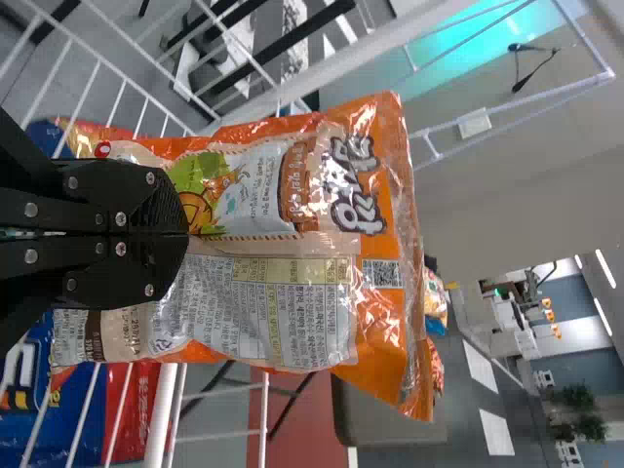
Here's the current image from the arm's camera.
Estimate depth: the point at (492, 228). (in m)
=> 1.608 m
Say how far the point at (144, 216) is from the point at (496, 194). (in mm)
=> 1509 mm
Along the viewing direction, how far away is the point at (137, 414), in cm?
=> 27.5 cm
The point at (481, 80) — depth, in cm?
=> 164.0 cm
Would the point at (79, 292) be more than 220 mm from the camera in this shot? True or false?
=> false
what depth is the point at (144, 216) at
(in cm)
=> 13.8 cm
